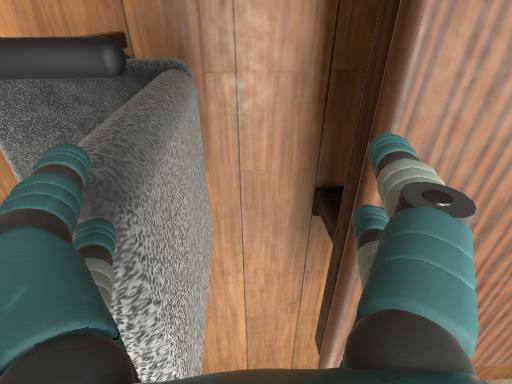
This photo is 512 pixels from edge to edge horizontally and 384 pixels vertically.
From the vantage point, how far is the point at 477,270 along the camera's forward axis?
741 millimetres

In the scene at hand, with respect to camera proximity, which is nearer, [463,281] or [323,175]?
[463,281]

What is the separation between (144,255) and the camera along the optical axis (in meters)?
0.247

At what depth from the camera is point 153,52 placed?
1068mm

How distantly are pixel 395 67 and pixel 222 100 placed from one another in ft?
2.725

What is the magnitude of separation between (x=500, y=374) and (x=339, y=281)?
3.523 m

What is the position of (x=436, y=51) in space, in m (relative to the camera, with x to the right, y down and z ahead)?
(0.284, -0.221, 0.439)

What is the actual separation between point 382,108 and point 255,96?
76.0cm

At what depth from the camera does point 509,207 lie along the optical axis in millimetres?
629

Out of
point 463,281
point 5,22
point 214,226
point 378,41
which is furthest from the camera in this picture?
point 214,226

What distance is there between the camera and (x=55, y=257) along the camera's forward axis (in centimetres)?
5.7

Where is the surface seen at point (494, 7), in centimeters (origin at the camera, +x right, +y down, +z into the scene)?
(35.3, -27.3, 41.3)

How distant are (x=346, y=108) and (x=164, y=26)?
2.651 feet

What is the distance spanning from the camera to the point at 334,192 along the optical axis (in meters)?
1.449

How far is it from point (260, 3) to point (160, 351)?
1118mm

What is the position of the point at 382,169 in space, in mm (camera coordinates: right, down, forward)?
(45, -8, 98)

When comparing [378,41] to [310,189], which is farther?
[310,189]

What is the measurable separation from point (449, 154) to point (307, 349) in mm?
2250

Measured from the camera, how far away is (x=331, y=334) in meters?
0.877

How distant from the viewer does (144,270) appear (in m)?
0.249

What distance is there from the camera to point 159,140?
31.8cm

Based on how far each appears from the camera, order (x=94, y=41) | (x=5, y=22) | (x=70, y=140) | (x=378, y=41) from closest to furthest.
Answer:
1. (x=94, y=41)
2. (x=378, y=41)
3. (x=70, y=140)
4. (x=5, y=22)

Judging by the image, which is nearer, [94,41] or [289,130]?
[94,41]
